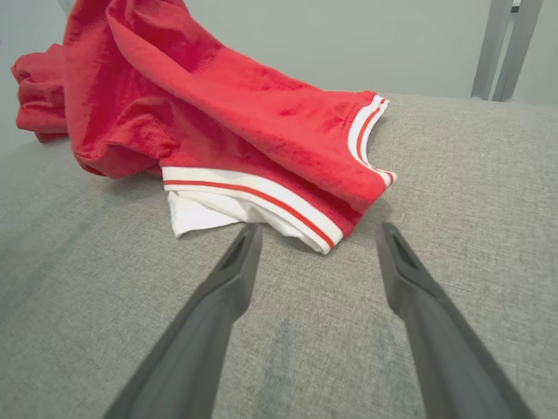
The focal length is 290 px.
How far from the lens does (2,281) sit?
221 mm

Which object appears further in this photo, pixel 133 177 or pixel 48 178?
pixel 48 178

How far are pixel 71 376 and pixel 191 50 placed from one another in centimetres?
23.0

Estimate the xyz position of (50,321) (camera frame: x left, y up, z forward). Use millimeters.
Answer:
(139, -68, 184)

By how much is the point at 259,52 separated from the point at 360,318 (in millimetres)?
736

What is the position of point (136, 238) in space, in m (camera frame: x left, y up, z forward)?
(0.100, -0.021, 0.213)

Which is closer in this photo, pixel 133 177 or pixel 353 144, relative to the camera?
pixel 353 144

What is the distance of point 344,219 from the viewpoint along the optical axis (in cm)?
16.8

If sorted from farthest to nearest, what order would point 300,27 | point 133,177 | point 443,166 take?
point 300,27 → point 133,177 → point 443,166

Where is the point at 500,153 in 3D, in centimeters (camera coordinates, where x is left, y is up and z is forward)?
(-16.8, 4.2, 20.0)

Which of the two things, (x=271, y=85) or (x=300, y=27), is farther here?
(x=300, y=27)

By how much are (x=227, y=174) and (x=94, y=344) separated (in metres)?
0.125

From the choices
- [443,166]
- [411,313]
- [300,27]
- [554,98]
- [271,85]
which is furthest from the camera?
[300,27]

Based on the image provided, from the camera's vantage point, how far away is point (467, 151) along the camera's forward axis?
0.686 feet

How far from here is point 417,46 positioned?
1.762ft

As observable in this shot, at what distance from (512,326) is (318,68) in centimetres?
67.6

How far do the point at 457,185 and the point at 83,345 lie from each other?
0.811 feet

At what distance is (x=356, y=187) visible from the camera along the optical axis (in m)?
0.149

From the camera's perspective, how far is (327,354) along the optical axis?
12.9 cm

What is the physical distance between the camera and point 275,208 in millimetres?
172

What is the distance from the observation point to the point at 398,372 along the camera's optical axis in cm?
11.6

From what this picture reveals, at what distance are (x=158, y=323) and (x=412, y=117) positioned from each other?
10.67 inches

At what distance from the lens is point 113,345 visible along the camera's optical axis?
6.31 inches
